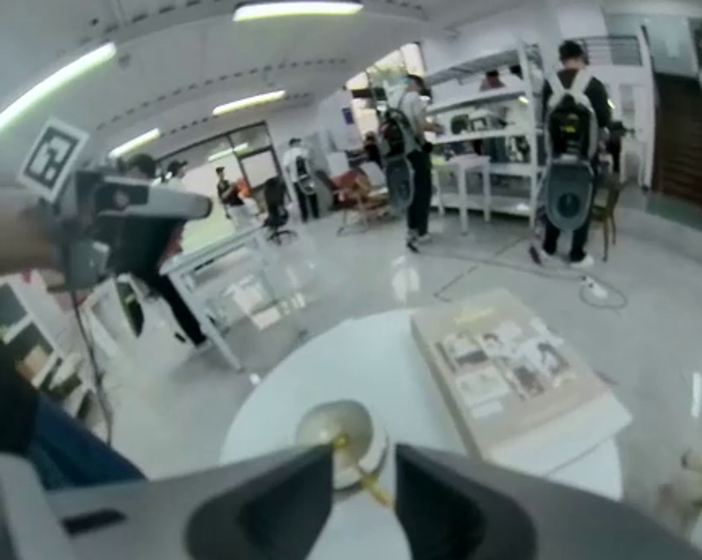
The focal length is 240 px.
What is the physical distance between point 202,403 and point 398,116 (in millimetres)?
2653

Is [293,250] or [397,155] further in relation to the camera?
[293,250]

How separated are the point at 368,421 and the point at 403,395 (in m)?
0.10

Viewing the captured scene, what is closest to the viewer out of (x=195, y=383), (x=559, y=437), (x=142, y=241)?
(x=559, y=437)

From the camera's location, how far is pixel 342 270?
257.2 centimetres

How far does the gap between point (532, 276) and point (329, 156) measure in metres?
5.41

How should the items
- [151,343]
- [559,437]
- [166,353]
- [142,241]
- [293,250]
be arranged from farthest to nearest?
1. [293,250]
2. [151,343]
3. [166,353]
4. [142,241]
5. [559,437]

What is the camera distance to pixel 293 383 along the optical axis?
356 mm

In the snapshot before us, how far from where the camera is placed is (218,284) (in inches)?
52.74

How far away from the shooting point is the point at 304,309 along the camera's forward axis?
2.09 meters

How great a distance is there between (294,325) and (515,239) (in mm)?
2222

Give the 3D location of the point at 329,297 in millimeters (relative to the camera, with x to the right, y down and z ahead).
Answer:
(-193, 154, 2134)

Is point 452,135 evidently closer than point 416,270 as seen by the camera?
No

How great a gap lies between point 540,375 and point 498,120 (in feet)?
10.59

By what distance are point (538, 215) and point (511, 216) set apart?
14.85 inches

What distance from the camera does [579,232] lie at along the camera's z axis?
1382mm

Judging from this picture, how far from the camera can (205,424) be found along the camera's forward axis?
3.804 feet

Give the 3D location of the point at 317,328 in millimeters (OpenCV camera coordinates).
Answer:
(-251, 359, 1775)

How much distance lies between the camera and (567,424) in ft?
0.51

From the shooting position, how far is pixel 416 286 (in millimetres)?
1866

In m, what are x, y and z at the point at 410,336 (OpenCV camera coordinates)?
(0.098, 0.092, 0.383)

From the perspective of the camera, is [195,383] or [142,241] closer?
[142,241]

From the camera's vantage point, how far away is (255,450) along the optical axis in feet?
0.86
